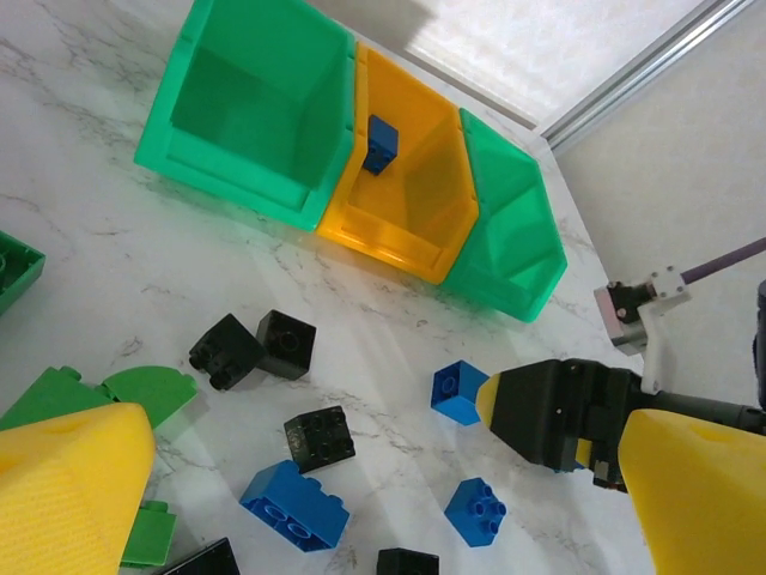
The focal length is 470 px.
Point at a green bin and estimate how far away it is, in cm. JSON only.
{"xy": [251, 120], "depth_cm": 38.4}
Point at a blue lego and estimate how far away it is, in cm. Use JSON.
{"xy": [289, 500], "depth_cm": 23.2}
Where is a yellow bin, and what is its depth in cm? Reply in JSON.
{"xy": [408, 216], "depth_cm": 44.6}
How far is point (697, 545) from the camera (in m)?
0.07
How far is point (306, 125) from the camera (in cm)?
38.6
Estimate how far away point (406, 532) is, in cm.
29.8
